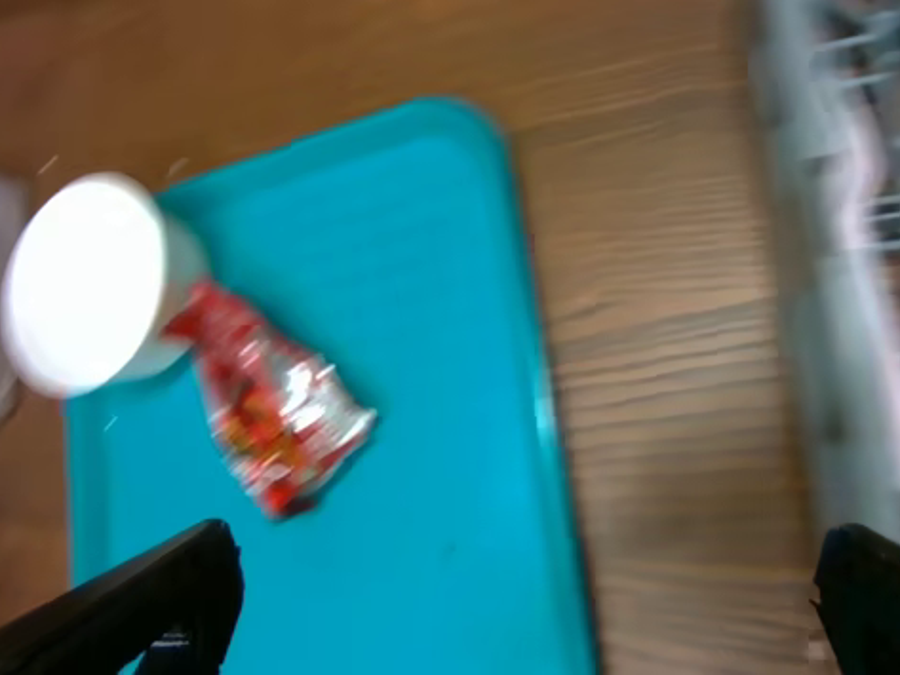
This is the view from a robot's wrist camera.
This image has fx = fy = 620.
Is rightward gripper motion going to take it toward the red wrapper? Yes or no? -> no
Please indicate whether the teal tray at (x=358, y=227) is to the right or left of the gripper jaws in the image. -> left
Image-space vertical direction of the teal tray at (x=358, y=227) relative to the red wrapper: up or down? -> up
